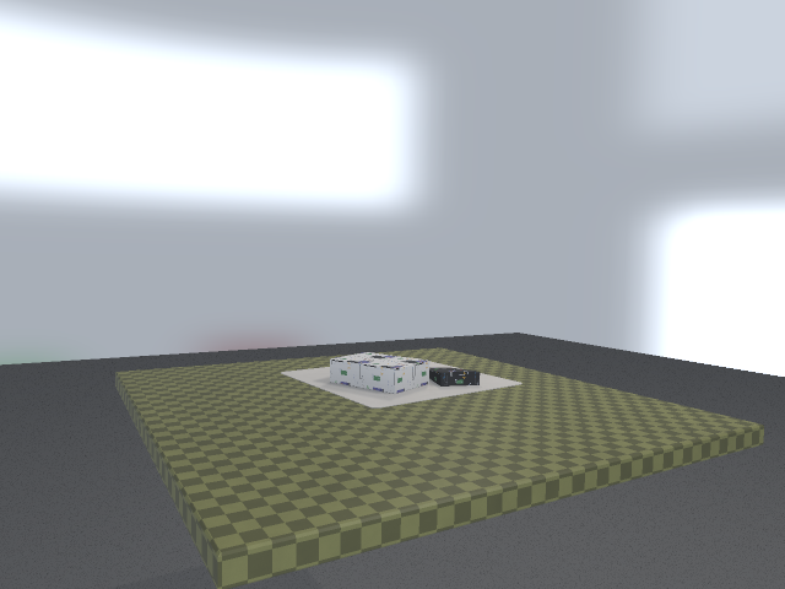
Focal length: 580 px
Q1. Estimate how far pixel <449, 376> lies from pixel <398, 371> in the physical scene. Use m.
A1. About 0.11 m

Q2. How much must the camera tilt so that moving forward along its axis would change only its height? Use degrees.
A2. About 87°

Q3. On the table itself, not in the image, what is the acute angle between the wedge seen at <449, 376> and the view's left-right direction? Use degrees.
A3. About 76°

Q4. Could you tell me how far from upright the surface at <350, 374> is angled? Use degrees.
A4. About 0°

